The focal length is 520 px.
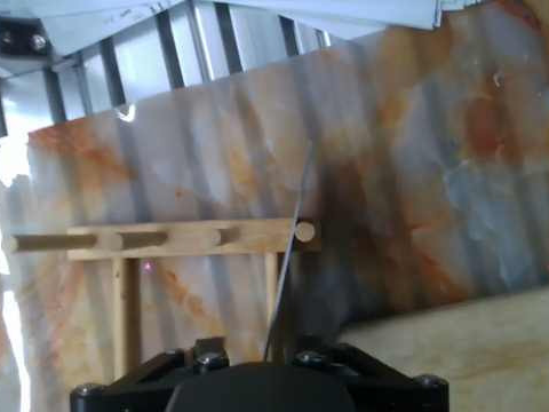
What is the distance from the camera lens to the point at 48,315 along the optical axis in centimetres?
33.2

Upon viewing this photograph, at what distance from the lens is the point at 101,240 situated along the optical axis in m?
0.32

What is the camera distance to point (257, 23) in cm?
34.2

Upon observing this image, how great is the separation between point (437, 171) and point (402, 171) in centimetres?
2.3

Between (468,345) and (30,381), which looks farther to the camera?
(30,381)

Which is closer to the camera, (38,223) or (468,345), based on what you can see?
(468,345)

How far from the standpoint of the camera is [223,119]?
0.34 meters

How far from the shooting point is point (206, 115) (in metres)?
0.34

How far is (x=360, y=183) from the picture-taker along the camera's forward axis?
0.33 meters

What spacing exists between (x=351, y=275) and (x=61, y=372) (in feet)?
0.64

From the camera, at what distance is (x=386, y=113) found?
0.34 metres

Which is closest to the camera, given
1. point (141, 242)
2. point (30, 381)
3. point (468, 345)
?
point (141, 242)

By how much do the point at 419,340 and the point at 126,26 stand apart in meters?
0.27

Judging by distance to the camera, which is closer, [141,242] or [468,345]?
[141,242]

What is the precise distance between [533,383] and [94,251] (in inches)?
10.80

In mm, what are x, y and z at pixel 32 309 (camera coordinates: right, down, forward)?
(-155, 66, 332)

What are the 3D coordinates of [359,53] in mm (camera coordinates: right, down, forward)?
(56, -100, 339)

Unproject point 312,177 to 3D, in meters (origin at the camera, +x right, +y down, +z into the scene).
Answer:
(0.025, -0.018, 0.335)

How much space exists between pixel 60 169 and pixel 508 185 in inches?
11.41

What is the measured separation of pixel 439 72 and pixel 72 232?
25.7 centimetres

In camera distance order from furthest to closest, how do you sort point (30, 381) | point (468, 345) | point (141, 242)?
1. point (30, 381)
2. point (468, 345)
3. point (141, 242)

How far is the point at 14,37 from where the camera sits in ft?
1.06

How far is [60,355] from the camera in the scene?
1.082 feet
